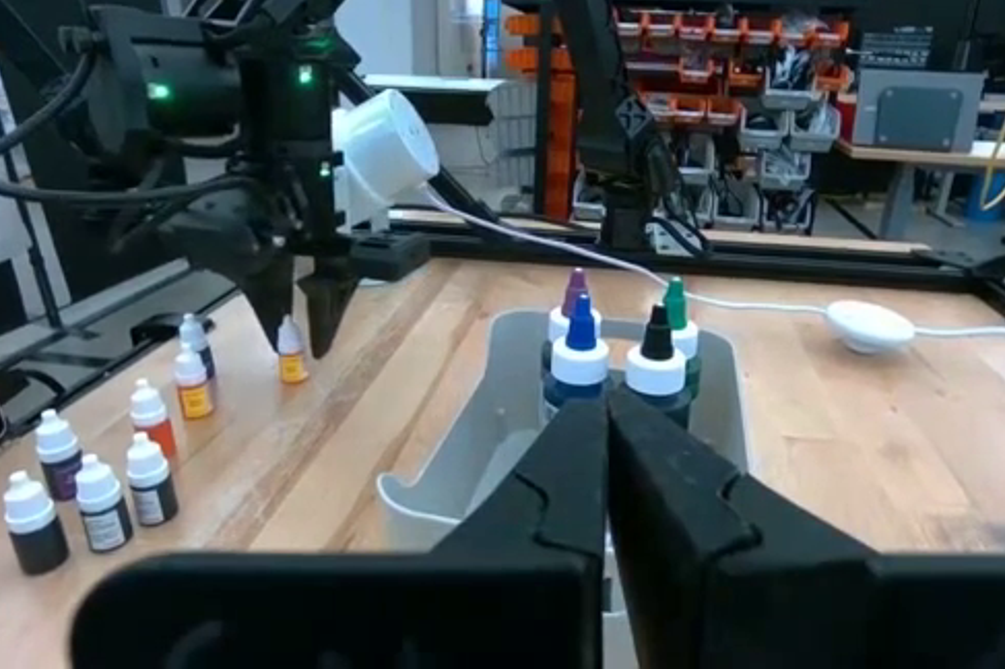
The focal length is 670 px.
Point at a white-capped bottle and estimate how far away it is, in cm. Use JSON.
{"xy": [106, 515], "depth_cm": 31.5}
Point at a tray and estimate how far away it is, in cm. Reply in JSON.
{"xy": [490, 434], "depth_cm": 38.5}
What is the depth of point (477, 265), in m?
0.723
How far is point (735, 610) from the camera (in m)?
0.051
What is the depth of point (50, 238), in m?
2.422
